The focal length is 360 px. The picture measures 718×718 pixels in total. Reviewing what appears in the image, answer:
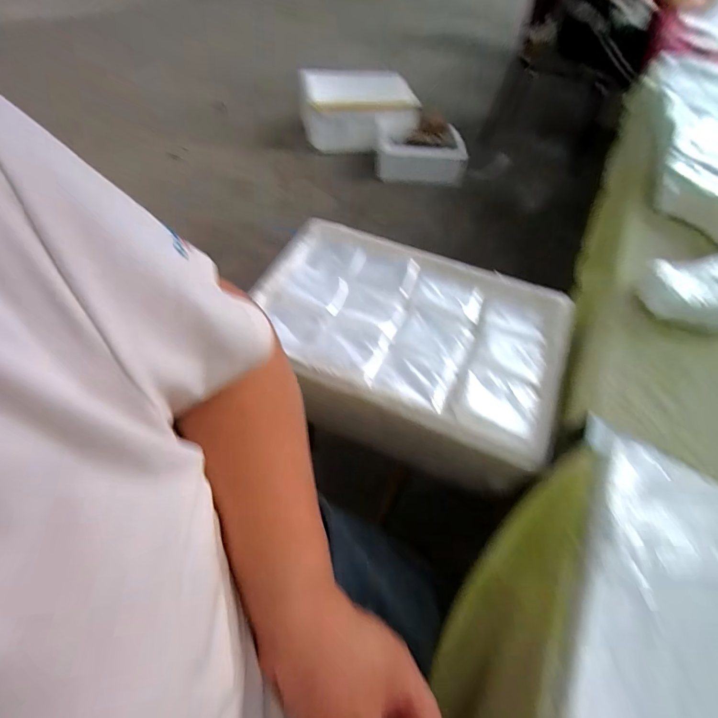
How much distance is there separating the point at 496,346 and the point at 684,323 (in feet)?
0.662

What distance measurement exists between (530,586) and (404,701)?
5.63 inches

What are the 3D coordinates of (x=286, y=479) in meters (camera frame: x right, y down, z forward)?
(-0.051, 0.085, 0.255)

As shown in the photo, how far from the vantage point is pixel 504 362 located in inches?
17.68

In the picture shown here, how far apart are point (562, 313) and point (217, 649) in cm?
51.1

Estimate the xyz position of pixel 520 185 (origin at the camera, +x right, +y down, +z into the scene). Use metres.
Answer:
(0.780, -0.840, 1.756)

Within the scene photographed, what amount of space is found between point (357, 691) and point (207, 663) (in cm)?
9.4

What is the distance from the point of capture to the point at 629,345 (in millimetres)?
411

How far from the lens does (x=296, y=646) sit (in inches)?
8.44

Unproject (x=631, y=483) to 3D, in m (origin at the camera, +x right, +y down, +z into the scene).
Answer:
(0.227, 0.104, 0.303)

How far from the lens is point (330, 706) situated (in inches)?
7.96

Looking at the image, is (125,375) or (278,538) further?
(278,538)

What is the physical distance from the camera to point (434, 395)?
0.422m

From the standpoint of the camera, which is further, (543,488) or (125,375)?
(543,488)

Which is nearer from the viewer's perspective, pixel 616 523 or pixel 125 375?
pixel 125 375

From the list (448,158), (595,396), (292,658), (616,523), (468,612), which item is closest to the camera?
(292,658)

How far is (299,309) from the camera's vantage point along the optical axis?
1.602ft

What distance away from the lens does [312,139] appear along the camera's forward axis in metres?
1.960

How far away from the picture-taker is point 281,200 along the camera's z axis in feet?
5.232

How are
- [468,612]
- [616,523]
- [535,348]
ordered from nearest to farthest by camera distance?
[616,523], [468,612], [535,348]

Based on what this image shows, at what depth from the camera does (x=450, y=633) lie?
332 millimetres

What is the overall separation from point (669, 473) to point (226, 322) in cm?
37.4

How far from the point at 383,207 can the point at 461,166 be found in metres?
0.404
